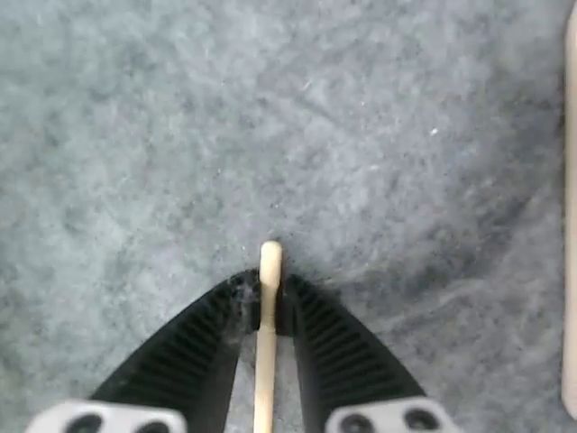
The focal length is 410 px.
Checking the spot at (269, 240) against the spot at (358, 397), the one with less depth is the spot at (358, 397).
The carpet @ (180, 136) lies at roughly 0.107 m from the camera.
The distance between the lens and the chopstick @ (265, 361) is 0.121 m.
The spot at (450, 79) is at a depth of 0.108 m.
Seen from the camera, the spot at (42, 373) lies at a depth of 0.123 m.
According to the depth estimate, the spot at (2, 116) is 0.103 m from the camera.
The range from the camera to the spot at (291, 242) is 0.116 m.
